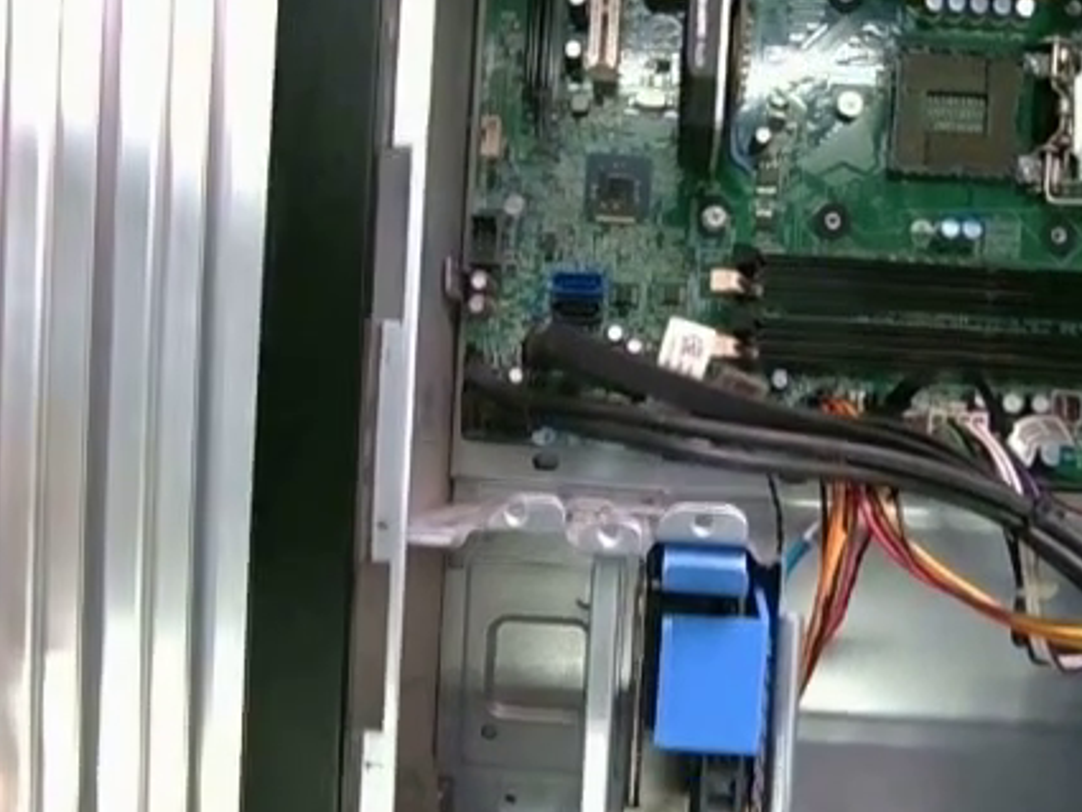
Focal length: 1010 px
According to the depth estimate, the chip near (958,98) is 12.9 inches from the camera.
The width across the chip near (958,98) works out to 1.6 inches.
